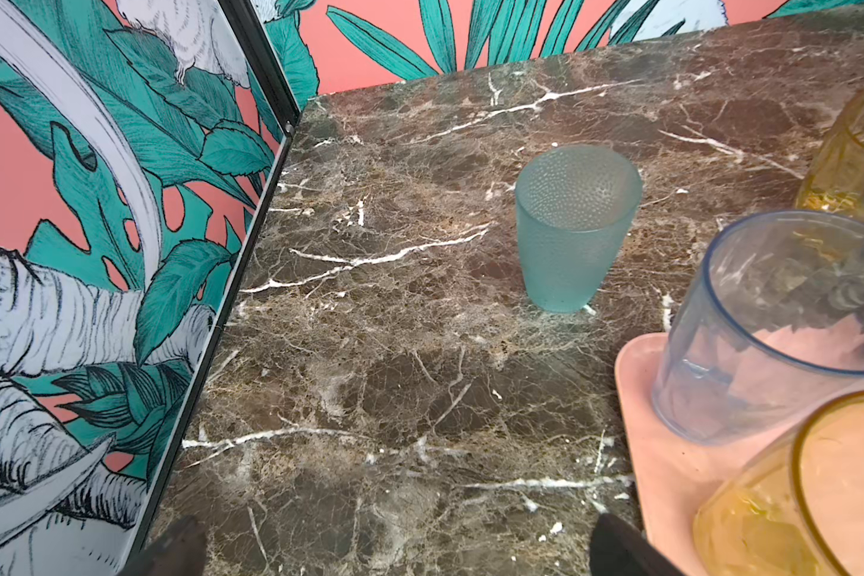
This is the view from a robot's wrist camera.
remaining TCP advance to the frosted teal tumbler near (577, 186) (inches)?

9 in or so.

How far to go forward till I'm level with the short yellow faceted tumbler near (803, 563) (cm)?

Something like 3 cm.

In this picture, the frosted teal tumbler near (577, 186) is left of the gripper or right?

Looks like right.

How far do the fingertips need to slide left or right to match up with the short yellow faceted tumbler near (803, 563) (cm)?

Probably 15 cm right.

